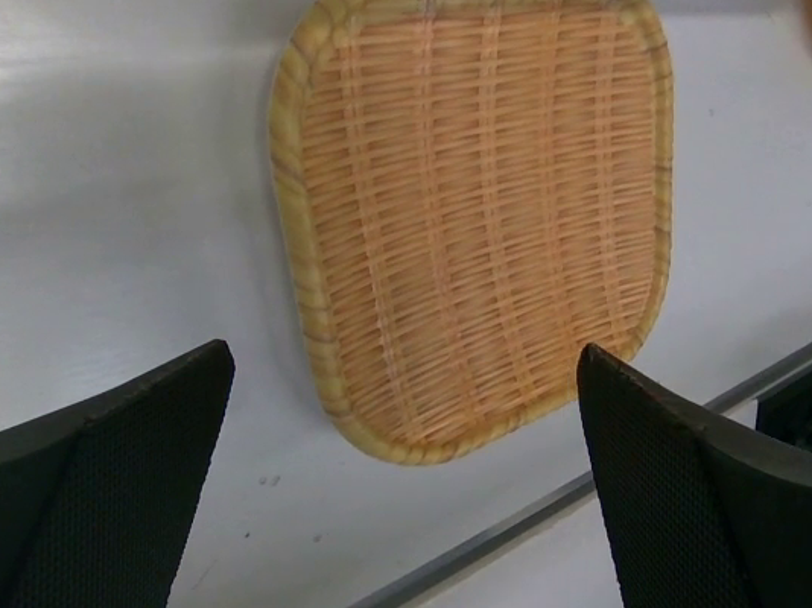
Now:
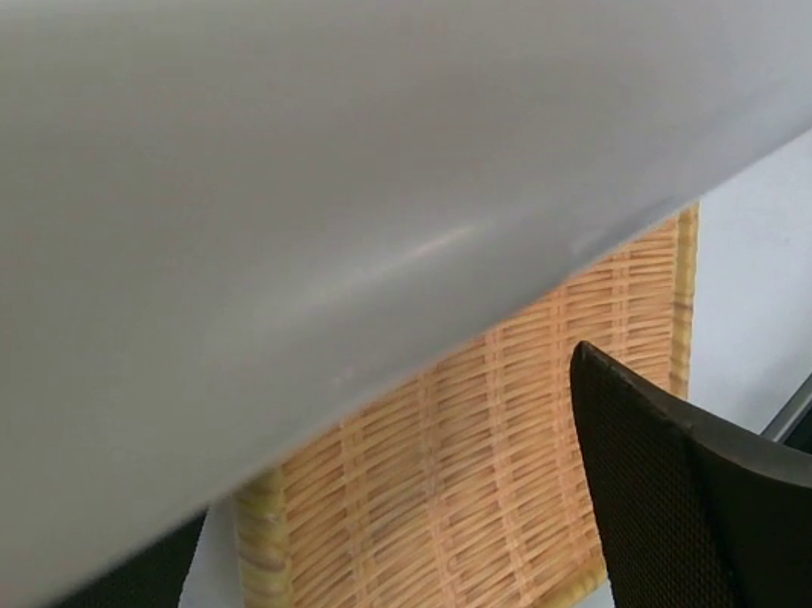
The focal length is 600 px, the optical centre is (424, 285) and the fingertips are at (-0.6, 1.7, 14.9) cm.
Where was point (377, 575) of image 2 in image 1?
[399, 335]
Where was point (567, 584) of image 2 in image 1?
[562, 388]
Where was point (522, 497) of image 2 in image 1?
[522, 323]
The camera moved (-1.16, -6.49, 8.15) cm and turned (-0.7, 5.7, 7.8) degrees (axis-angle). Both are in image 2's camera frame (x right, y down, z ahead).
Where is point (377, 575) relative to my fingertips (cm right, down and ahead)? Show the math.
Match in image 1: (399, 335)
Lens distortion: small
Corrected for the turn = (399, 335) rotated by (0.7, -5.7, -7.8) degrees = (346, 335)
Shift in y = 335 - 575 = -240 px
Pixels from centre = 335 - 285 = 50 px
Depth = (focal length × move down - pixels from centre × move ahead) / shift = (600 × (-6.49) - 50 × 8.15) / (-240) = (-3894 - 407.5) / (-240) = -4301.5 / (-240) = 17.9 cm
Right of the camera = (x - centre x) × depth / focal length = (377 - 424) × 17.9 / 600 = -1.4 cm
Down from the camera = (y - centre y) × depth / focal length = (575 - 285) × 17.9 / 600 = 8.7 cm
From the fingertips = (right, down, depth) - fingertips = (-1.4, 8.7, 17.9) - (-0.6, 1.7, 14.9) = (-0.8, 7.0, 3.0) cm
Would the fingertips close on that exact spot? no
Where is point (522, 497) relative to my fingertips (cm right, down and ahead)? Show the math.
Match in image 1: (522, 323)
Lens distortion: small
Corrected for the turn = (522, 323) rotated by (0.7, -5.7, -7.8) degrees = (465, 306)
Shift in y = 306 - 497 = -191 px
Pixels from centre = 306 - 285 = 21 px
Depth = (focal length × move down - pixels from centre × move ahead) / shift = (600 × (-6.49) - 21 × 8.15) / (-191) = (-3894 - 171.15) / (-191) = -4065.15 / (-191) = 21.3 cm
Right of the camera = (x - centre x) × depth / focal length = (522 - 424) × 21.3 / 600 = 3.5 cm
Down from the camera = (y - centre y) × depth / focal length = (497 - 285) × 21.3 / 600 = 7.5 cm
From the fingertips = (right, down, depth) - fingertips = (3.5, 7.5, 21.3) - (-0.6, 1.7, 14.9) = (4.1, 5.8, 6.4) cm
Would the fingertips close on that exact spot? no
